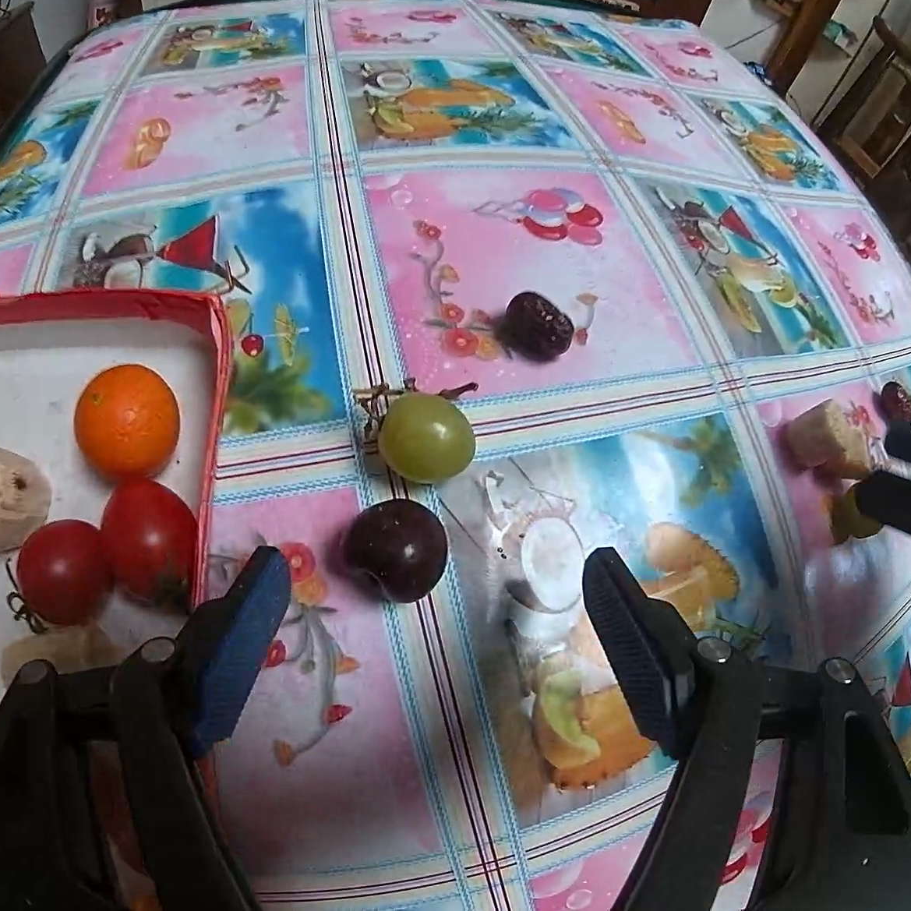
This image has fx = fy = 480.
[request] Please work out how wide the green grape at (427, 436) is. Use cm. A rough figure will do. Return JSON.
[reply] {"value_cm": 3}
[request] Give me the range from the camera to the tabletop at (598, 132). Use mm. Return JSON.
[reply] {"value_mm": 246}
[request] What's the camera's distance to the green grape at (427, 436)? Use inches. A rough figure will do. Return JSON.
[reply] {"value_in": 5}
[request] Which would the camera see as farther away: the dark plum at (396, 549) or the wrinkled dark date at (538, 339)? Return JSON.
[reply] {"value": "wrinkled dark date"}
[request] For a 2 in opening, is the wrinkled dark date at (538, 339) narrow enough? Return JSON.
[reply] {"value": true}
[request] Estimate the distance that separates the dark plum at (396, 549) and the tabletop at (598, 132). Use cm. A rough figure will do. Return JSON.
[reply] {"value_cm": 27}
